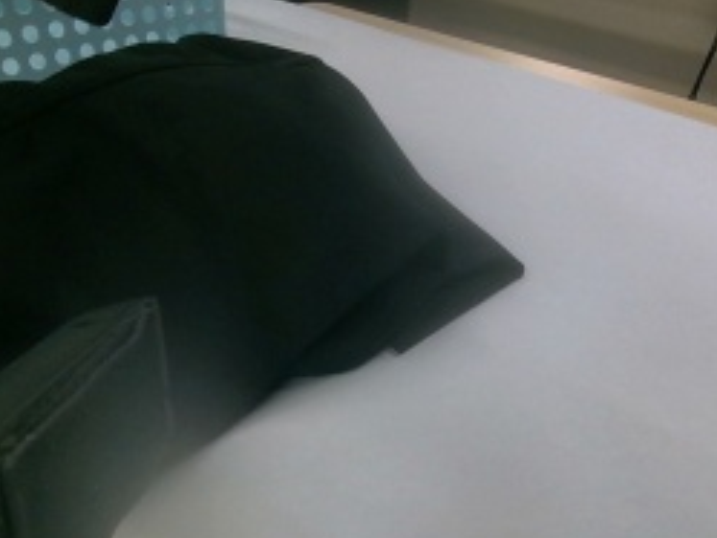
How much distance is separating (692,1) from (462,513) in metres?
1.440

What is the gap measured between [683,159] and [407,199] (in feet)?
0.638

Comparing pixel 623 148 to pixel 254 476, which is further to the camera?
pixel 623 148

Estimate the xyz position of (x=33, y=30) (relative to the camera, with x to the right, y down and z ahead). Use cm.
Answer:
(-18.3, -13.5, 36.8)

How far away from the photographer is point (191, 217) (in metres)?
0.202

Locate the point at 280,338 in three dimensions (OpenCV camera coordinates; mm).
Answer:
(-24, 22, 200)

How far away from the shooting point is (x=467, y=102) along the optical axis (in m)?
0.401

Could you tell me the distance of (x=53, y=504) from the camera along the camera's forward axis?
0.065 metres

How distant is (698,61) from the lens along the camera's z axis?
4.288 feet

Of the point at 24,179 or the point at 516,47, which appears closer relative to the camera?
the point at 24,179

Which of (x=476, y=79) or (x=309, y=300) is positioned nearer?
(x=309, y=300)

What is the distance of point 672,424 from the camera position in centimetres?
18.5

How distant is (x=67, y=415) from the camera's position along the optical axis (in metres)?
0.068

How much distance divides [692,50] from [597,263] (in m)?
1.311

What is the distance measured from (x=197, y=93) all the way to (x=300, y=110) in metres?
0.036

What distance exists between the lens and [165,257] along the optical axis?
0.649 feet

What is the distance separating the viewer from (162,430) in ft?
0.298
